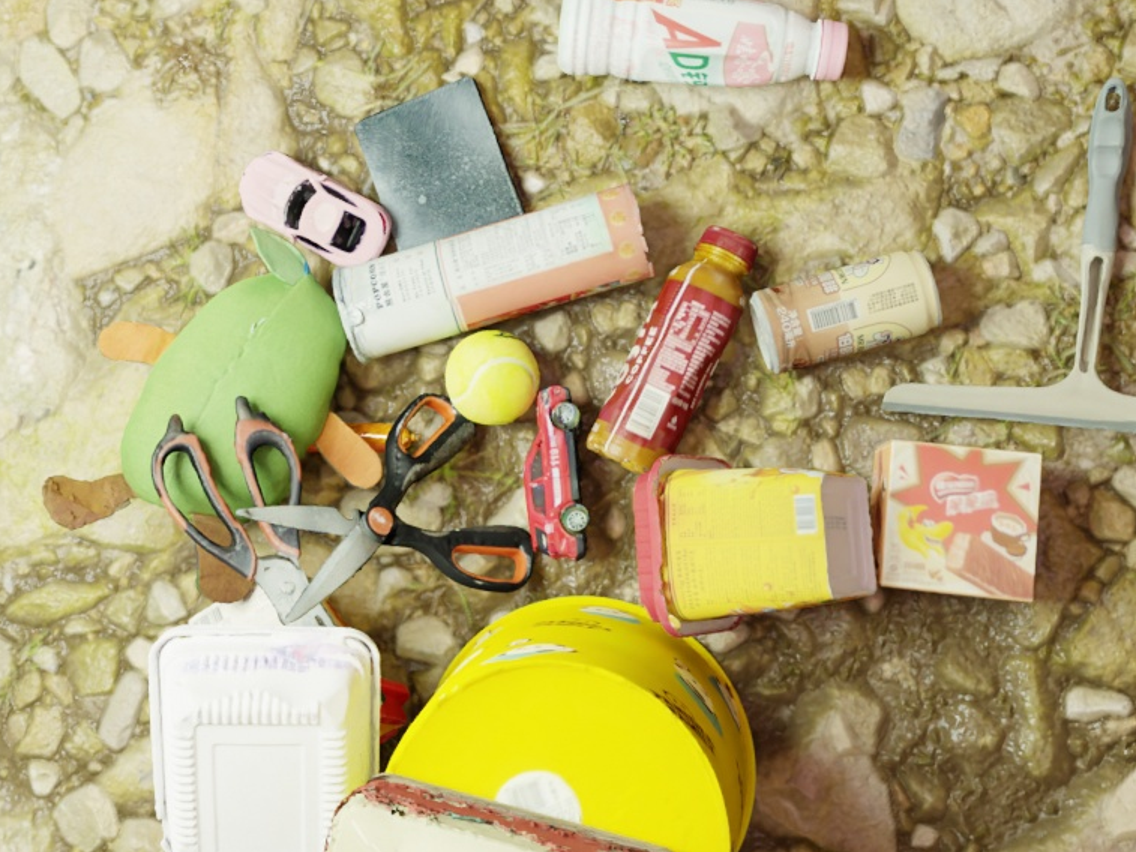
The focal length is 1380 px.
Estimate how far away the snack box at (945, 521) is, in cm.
89.0
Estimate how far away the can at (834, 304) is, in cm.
92.6
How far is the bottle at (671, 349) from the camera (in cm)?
93.9
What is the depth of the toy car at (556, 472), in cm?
94.2
